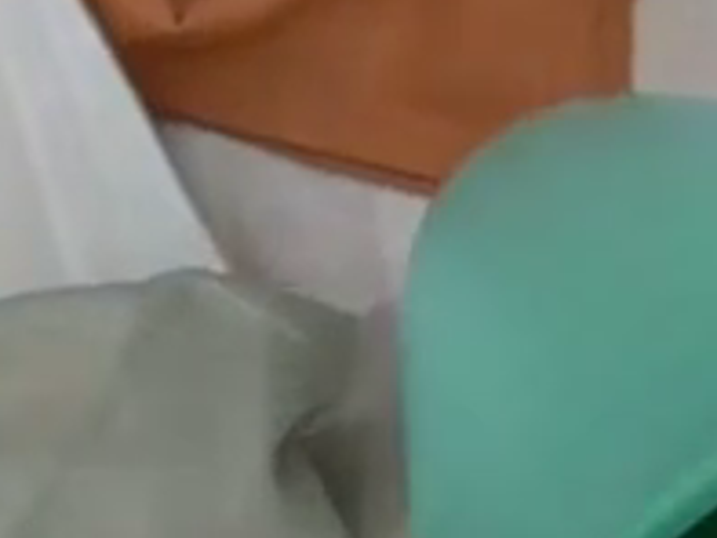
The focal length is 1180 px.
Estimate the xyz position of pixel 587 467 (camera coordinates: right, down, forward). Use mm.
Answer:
(16, 14, 83)

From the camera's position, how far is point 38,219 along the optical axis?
35.0 cm

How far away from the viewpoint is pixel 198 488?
196 millimetres

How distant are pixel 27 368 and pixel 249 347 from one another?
40 mm

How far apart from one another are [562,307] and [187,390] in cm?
10.2

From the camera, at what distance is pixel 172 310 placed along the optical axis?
0.208 metres

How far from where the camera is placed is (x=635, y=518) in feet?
0.236

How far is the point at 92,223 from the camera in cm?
34.8

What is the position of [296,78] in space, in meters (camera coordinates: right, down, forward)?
(-0.021, -0.061, 0.395)

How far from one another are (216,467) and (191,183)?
0.690 feet

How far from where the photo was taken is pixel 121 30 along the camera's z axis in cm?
37.3

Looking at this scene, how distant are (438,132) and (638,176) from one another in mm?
253

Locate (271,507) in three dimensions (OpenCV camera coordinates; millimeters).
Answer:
(-15, 41, 196)

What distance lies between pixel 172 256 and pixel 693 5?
18.1cm

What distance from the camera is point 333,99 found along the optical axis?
39.4 centimetres

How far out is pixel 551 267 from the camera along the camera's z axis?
4.88 inches

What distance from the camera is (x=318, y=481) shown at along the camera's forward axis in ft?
0.655
